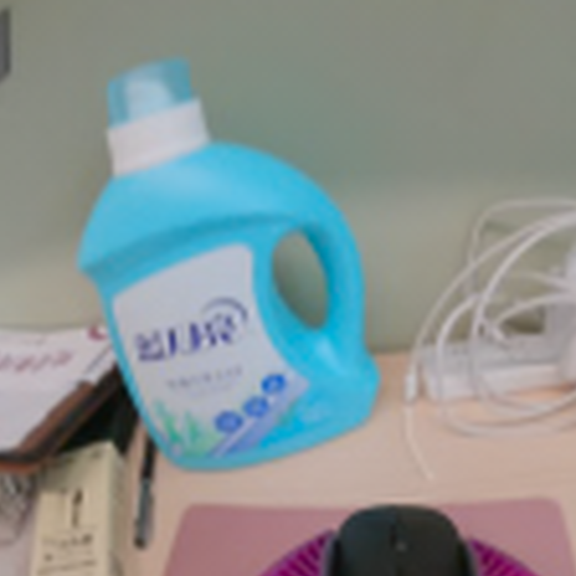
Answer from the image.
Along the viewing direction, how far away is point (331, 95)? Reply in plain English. Close to 30.8 centimeters.
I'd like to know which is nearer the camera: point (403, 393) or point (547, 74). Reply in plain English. Point (547, 74) is closer.
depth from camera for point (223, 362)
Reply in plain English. Estimated at 27.5 centimeters.
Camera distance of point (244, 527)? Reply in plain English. 27.2 centimeters from the camera.
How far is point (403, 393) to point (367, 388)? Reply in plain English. Straight line: 4.8 centimeters.
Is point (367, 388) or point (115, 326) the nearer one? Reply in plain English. Point (115, 326).
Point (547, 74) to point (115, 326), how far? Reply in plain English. Estimated: 33.9 centimeters.
